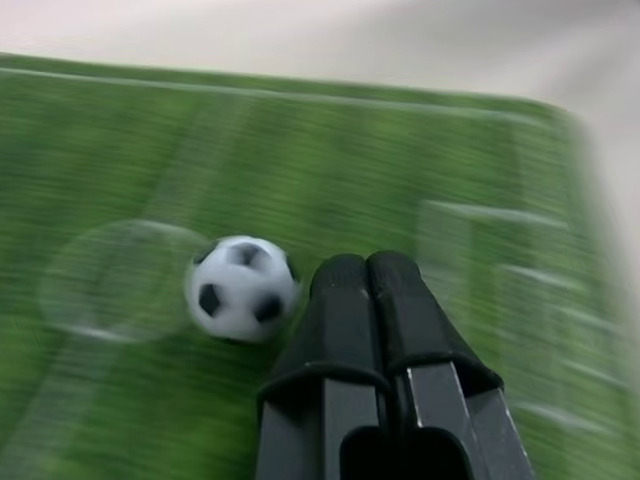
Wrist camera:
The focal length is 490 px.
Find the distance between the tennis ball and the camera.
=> This image doesn't seem to have a tennis ball in it.
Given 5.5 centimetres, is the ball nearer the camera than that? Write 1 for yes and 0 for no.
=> 0
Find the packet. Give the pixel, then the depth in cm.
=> I don't see the packet anywhere in the frame.
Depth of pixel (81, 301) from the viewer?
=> About 11.9 centimetres.
